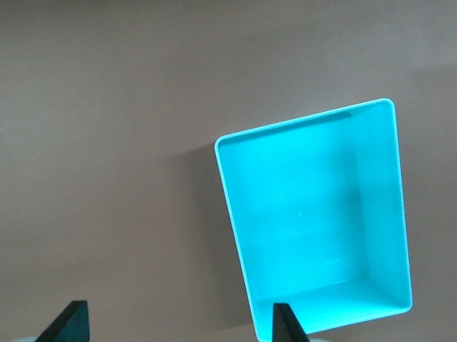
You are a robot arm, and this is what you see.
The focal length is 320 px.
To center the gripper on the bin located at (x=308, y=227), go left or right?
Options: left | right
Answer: right
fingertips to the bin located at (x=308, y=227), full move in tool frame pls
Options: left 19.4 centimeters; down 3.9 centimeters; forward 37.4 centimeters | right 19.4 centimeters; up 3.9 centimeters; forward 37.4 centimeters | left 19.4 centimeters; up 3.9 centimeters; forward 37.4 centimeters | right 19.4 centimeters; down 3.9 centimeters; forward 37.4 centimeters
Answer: right 19.4 centimeters; down 3.9 centimeters; forward 37.4 centimeters
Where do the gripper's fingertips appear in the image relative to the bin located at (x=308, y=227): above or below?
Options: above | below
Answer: below
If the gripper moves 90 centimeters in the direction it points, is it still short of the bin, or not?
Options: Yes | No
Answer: No
